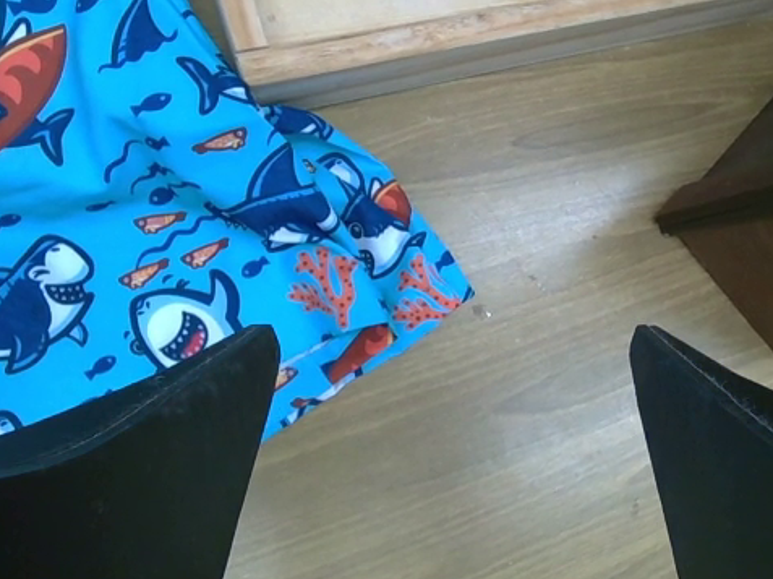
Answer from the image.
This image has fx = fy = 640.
Tell me the sideways offset of the blue cloth at (102, 188) relative to the end effector. Give it in centimetres. A rough figure will do.
left by 17
Ignoring left-right and up-down, how far ahead of the fingers along the gripper's pointing direction is the blue cloth at (102, 188), in centimetres? A rough figure will do. Just the number.
13
